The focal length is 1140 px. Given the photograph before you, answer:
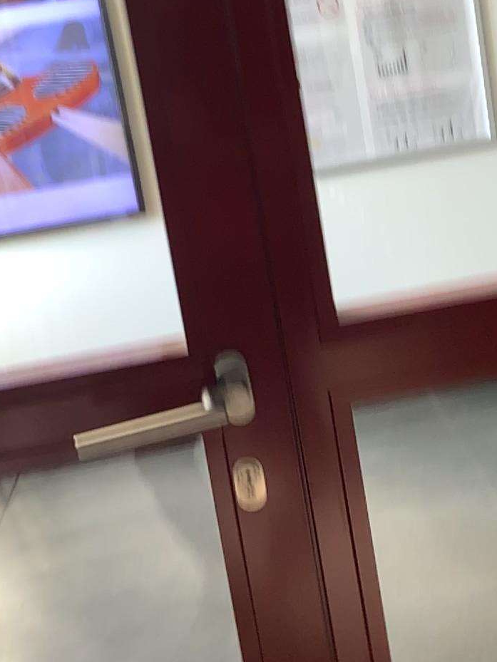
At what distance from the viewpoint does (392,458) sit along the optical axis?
3590mm

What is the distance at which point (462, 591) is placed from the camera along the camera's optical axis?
9.04 feet

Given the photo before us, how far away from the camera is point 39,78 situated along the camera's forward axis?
11.9 feet

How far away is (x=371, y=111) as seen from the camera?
374cm

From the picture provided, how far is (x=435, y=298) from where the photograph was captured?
115cm

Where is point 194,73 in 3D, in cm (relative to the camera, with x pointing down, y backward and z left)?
(-24, -106, 5)

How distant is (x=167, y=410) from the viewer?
44.6 inches

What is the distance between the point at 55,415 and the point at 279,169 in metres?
0.32

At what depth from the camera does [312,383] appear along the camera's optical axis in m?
1.15

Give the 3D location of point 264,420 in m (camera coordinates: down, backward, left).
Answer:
(0.09, -1.15, -0.02)

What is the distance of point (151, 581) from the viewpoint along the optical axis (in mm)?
3125

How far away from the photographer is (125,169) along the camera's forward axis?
12.1ft

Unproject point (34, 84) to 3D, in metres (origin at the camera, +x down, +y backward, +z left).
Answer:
(-0.78, -3.62, 0.68)
